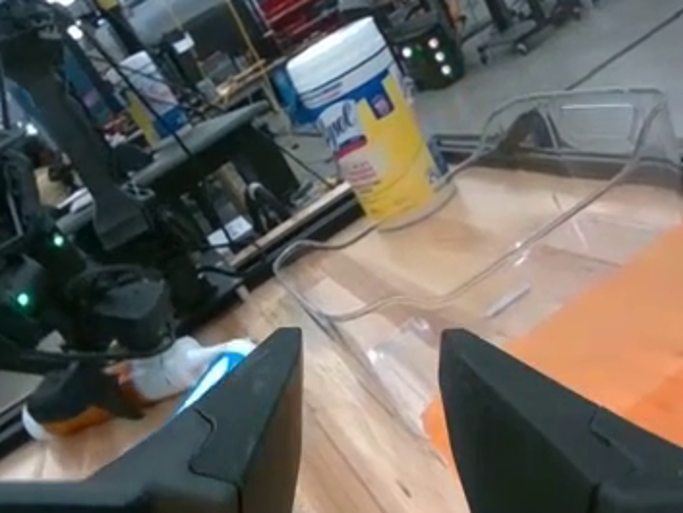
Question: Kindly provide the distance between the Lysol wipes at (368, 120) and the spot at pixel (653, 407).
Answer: 41.3 cm

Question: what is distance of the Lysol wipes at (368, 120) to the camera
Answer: 65.2 cm

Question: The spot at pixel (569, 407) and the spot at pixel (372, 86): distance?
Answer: 59.7 cm

